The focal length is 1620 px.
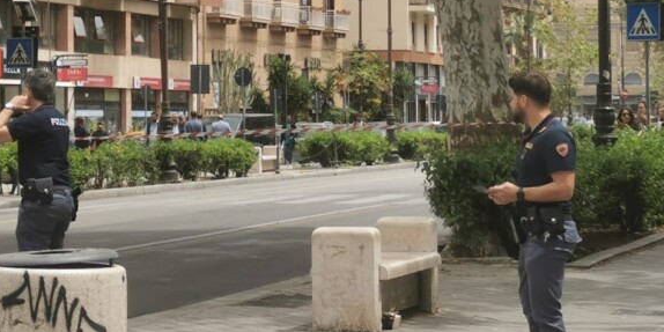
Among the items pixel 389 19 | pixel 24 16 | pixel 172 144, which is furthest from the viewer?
pixel 389 19

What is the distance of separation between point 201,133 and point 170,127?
806mm

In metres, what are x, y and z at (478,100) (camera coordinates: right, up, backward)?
(1.60, 0.72, -17.65)

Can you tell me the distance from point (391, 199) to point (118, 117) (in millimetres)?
31966

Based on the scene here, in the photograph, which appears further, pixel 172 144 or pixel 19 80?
pixel 19 80

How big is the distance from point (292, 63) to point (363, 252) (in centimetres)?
5923

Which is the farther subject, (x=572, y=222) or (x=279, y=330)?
(x=279, y=330)

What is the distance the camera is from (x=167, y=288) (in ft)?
49.7

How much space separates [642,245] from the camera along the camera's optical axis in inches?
748

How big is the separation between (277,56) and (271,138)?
12036 mm

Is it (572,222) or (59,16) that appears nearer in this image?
(572,222)

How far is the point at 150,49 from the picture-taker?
62737mm

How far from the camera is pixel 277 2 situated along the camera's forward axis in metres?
71.8

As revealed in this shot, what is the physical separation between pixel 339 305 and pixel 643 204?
9326 millimetres

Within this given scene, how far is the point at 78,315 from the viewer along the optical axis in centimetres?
708

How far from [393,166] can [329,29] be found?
90.1 ft

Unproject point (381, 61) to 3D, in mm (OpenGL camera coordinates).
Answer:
(2145, 4542, -70586)

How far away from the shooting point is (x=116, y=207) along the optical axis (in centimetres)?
2841

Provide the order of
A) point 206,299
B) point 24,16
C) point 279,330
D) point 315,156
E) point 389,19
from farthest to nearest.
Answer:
point 389,19 → point 315,156 → point 24,16 → point 206,299 → point 279,330

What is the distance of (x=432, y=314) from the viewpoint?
41.3 ft

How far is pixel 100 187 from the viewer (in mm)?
34050

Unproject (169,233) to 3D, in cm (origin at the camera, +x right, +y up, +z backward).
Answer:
(-218, -90, -2173)

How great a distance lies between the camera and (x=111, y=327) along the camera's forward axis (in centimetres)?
721
